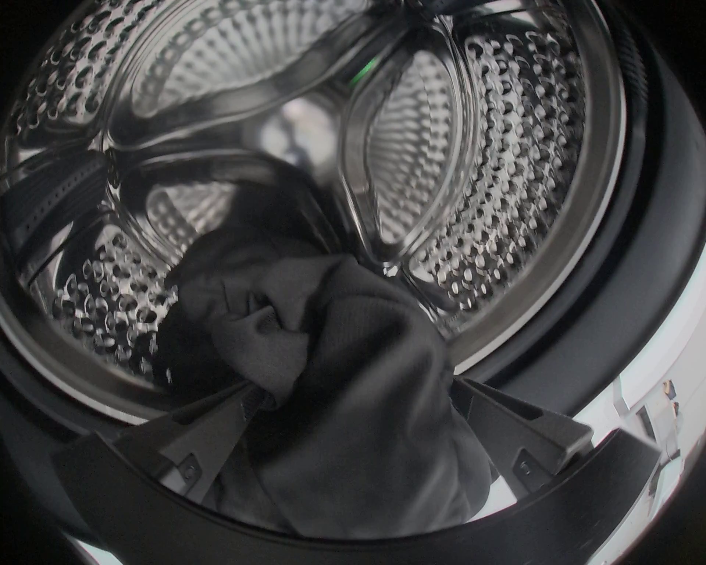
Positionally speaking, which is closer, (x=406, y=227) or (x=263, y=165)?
(x=263, y=165)

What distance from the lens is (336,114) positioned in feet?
0.511

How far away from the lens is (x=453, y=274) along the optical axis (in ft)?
0.880

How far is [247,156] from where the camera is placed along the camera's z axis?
0.507 ft

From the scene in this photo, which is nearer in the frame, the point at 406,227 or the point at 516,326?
the point at 516,326

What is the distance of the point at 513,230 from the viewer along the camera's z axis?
197mm

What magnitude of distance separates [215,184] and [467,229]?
0.342m

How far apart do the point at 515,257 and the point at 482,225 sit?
0.069m

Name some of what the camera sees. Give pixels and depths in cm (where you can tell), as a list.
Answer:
- drum [455,184]: 27.7 cm
- black garment [354,413]

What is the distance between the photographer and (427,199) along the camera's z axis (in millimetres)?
310

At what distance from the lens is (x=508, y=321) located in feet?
0.369

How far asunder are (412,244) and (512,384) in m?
0.279

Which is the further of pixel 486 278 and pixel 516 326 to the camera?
pixel 486 278

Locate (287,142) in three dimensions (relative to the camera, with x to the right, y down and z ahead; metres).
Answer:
(-0.064, -0.138, 0.159)

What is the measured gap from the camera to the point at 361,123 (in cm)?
16.8

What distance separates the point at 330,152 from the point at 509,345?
23.8 centimetres

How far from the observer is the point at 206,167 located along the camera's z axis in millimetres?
153

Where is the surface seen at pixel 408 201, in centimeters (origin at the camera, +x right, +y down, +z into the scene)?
(9.4, -13.4, 29.9)
